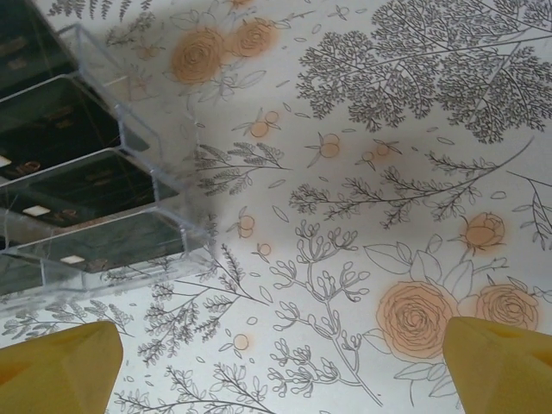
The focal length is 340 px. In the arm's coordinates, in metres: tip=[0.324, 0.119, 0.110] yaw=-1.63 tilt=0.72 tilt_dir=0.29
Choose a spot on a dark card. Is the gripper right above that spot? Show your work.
Dark card: at (92, 187)
Spot straight below the gripper: (330, 309)
Gap right in the picture ≈ -0.111 m
Gap up in the picture ≈ 0.064 m
Picture right, in the arm's axes = (cos(yaw), sin(yaw)) = (cos(-1.63), sin(-1.63)) = (-0.059, -0.998)
Picture up, in the arm's axes = (-sin(yaw), cos(yaw)) = (0.998, -0.059)
Move = gap right × picture right + gap up × picture up = -0.111 × (-0.059, -0.998) + 0.064 × (0.998, -0.059) = (0.070, 0.107) m
Target = tip + move = (0.324, 0.119) + (0.070, 0.107) = (0.394, 0.226) m
Distance to move = √(0.070² + 0.107²) = 0.128 m
Lined up (within 0.02 m)? 0.128 ≥ 0.02, so no
